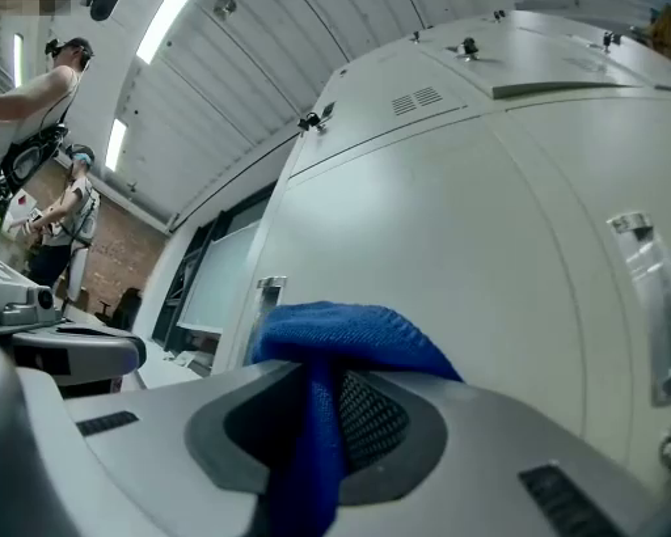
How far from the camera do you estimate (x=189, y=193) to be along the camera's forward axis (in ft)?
9.946

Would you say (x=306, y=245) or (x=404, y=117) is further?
(x=404, y=117)

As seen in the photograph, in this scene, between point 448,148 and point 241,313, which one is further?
point 241,313

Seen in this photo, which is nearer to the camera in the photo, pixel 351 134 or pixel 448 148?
pixel 448 148

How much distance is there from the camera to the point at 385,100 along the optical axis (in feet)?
0.879

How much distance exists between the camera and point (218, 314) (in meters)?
1.747

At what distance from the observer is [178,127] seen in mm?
1872

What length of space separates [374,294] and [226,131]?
294.2 centimetres

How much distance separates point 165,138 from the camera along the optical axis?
6.475 feet

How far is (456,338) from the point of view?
99 millimetres

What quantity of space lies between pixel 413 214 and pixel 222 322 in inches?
77.06

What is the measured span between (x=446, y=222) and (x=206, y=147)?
3.270 m

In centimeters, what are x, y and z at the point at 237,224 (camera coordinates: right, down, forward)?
(-144.9, -65.9, 270.5)

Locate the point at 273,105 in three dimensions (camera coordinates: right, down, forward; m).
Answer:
(-0.657, -1.812, 1.750)

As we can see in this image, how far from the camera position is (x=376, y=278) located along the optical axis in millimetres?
142

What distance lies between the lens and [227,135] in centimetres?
206.6

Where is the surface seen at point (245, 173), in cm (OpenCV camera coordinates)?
(-117.4, -126.7, 231.3)

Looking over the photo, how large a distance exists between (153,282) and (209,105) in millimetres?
3093

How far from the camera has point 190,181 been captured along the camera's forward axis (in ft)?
9.060

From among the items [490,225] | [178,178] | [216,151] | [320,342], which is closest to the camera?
[320,342]

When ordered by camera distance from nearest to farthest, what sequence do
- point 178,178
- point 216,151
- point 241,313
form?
point 241,313
point 216,151
point 178,178

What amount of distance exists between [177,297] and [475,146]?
154.98 inches

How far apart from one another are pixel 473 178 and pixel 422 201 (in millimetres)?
46
